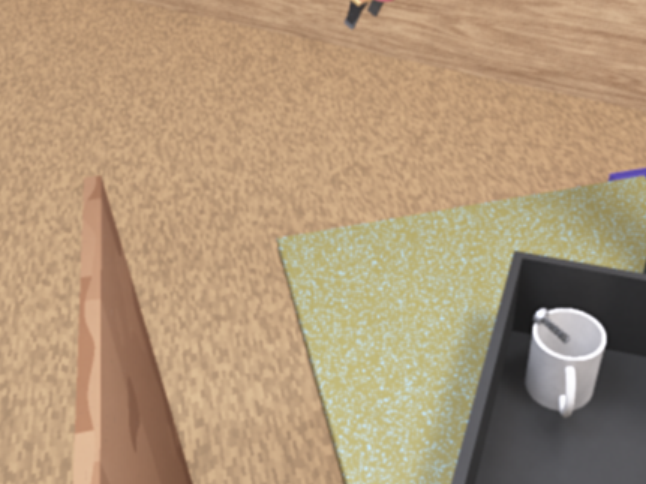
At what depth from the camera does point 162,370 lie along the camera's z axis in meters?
2.152

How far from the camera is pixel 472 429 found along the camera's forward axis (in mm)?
647

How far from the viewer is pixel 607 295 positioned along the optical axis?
0.817 meters

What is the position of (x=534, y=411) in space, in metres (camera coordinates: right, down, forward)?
(0.234, 0.189, 0.800)

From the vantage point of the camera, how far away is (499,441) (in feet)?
2.537

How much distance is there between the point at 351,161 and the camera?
2967mm

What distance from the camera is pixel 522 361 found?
0.859 meters

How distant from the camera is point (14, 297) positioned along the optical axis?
244.2 centimetres

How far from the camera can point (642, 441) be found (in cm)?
75.6

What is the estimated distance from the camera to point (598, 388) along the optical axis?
0.817 m
